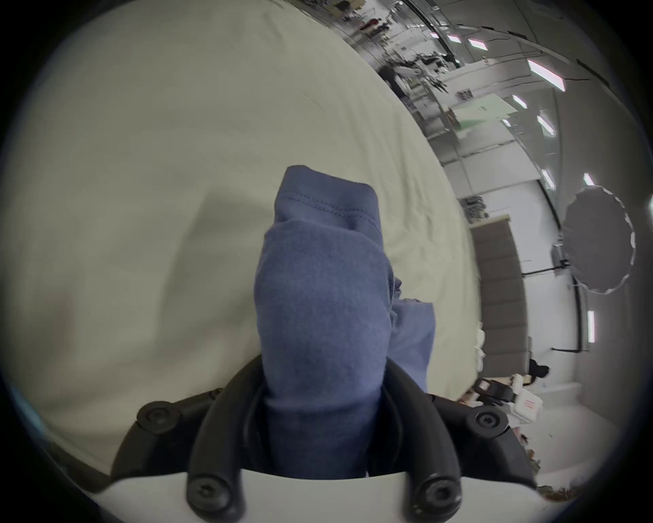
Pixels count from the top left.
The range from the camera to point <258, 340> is 9.5 cm.
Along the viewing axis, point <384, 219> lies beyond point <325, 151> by 4.6 cm.
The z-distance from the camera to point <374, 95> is 34.6 cm.
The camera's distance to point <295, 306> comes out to 5.5 cm.
